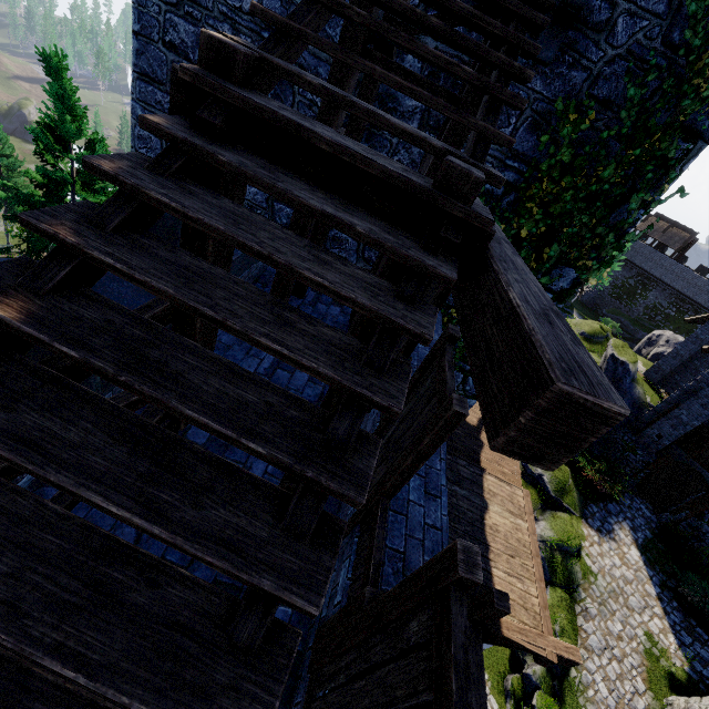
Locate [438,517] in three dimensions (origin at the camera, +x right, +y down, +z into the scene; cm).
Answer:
(89, 174, 378)

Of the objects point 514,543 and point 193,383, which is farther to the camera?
point 514,543

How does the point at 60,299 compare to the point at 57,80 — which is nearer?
the point at 60,299

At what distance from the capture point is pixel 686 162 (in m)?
5.52

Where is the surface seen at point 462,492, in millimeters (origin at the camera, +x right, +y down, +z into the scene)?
(2875, 3672, 9438)

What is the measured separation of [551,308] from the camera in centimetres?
164

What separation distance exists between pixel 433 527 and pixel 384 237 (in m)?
3.09

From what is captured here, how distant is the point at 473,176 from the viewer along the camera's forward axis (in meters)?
1.83

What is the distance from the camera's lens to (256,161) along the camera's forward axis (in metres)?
1.95

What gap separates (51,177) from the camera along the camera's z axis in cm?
1275

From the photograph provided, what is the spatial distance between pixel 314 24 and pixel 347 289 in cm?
212

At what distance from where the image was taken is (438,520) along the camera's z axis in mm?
3756

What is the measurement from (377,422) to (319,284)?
317cm

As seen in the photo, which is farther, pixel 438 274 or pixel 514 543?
pixel 514 543

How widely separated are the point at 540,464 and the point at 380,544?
6.14ft

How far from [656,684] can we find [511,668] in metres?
4.76

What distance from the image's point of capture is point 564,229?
6.34m

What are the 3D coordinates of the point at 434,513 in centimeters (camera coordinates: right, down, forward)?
(86, 170, 380)

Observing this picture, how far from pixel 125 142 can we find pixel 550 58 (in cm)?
9817

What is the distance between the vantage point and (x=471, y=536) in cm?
852

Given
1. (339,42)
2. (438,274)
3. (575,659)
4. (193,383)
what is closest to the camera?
(193,383)

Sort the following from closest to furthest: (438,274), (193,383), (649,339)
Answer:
(193,383) < (438,274) < (649,339)

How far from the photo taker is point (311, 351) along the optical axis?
155 centimetres
